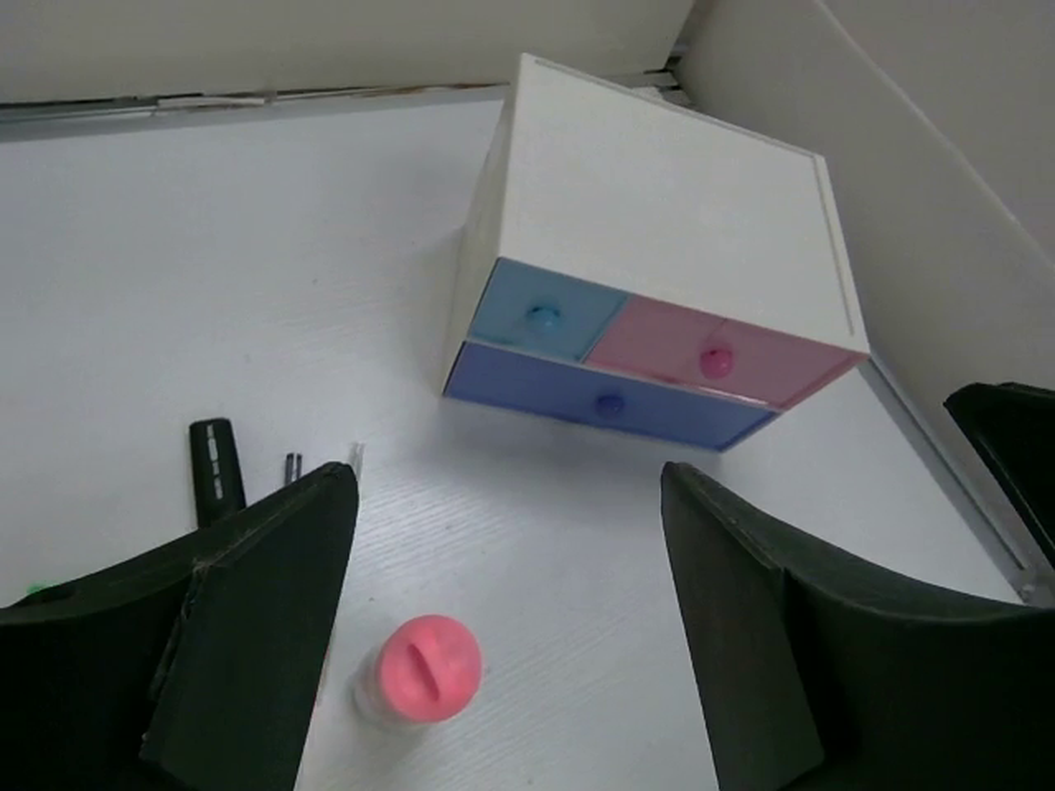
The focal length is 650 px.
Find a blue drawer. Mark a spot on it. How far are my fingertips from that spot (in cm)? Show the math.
Where the fingertips would meet: pixel (506, 475), depth ~ 14.9 cm
Blue drawer: pixel (497, 378), depth ~ 43.0 cm
Forward = object depth - fingertip depth = 43.0 - 14.9 = 28.1 cm
Right of the fingertips ~ -1.8 cm
Down from the fingertips ~ -3.4 cm
Distance = sqrt(forward**2 + right**2 + down**2) = sqrt(28.1**2 + (-1.8)**2 + (-3.4)**2) = 28.4 cm
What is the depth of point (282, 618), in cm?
10.7
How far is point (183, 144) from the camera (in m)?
0.49
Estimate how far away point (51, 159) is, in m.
0.45
